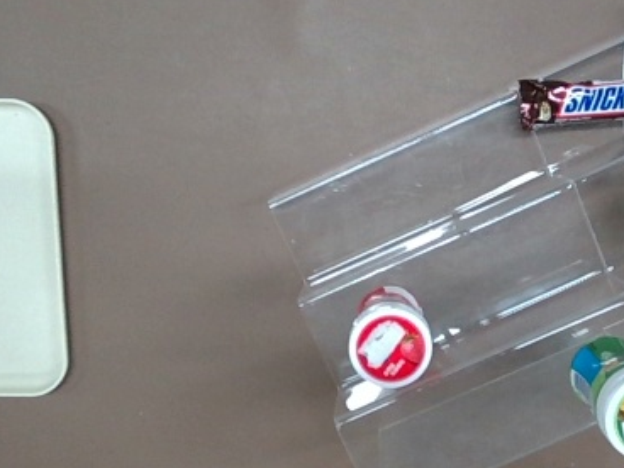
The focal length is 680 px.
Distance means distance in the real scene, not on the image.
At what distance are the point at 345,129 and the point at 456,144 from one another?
0.311 ft

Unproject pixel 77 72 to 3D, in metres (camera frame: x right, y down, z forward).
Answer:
(-0.192, -0.134, 0.594)

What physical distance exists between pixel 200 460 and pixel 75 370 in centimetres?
13.6

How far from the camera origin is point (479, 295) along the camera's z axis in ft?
1.870

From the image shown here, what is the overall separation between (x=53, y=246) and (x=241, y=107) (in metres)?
0.203

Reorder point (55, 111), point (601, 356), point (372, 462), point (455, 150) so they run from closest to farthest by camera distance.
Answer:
point (601, 356) → point (372, 462) → point (455, 150) → point (55, 111)

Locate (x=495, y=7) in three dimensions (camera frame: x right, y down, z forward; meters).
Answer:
(0.151, -0.187, 0.543)

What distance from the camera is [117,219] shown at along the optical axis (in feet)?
1.982

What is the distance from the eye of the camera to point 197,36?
0.577 meters

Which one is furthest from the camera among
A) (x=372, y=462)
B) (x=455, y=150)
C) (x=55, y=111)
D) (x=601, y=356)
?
(x=55, y=111)

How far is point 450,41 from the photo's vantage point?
0.551 meters

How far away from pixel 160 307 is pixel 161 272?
0.104 feet

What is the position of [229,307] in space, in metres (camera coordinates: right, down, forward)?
(-0.071, 0.065, 0.600)

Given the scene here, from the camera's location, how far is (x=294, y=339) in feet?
1.962

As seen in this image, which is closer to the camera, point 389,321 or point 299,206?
point 389,321

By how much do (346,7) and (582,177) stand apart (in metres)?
0.237

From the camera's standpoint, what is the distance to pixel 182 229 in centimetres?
59.8

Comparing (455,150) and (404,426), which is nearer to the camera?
(404,426)

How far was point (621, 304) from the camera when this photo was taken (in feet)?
1.632

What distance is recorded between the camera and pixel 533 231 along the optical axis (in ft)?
1.836

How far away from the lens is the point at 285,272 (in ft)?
1.934

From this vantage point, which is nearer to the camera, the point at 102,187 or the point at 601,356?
the point at 601,356

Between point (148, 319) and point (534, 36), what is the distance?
0.409m
